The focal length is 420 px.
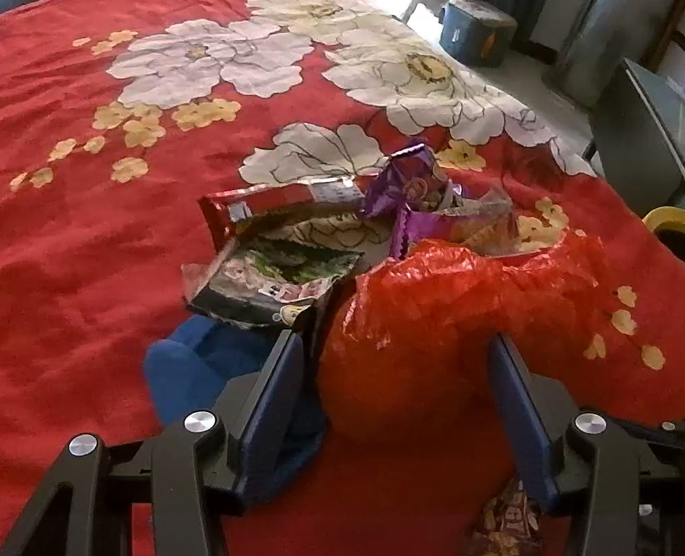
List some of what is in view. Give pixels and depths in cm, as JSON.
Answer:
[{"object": "blue cloth", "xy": [197, 370], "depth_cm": 13.2}, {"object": "purple wrapper", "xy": [411, 193], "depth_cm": 18.8}, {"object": "crumpled orange-red plastic bag", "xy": [455, 329], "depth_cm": 11.3}, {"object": "small dark wrapper", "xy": [506, 536], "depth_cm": 12.9}, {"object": "red flowered cloth", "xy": [61, 234], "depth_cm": 17.3}]

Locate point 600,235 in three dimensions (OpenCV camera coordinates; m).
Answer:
(0.168, -0.025, 0.235)

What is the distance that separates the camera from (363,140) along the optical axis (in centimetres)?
24.7

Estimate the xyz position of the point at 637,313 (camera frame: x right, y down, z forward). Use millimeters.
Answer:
(170, 25, 198)

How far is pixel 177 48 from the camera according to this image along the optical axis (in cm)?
28.8

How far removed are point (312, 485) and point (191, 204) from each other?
0.142 m

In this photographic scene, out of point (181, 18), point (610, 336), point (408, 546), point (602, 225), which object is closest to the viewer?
point (408, 546)

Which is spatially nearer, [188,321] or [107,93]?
[188,321]

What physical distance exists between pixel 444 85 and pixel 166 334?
0.267m

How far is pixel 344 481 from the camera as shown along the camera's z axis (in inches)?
5.44

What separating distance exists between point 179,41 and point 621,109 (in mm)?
1246

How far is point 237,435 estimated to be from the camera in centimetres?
7.8

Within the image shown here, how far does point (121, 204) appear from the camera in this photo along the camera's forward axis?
7.55 inches

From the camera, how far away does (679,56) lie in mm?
1165

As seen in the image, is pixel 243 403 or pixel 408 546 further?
pixel 408 546

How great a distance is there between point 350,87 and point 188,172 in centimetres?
13.2

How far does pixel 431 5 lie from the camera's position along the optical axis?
170.7cm

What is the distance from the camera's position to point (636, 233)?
0.241 m
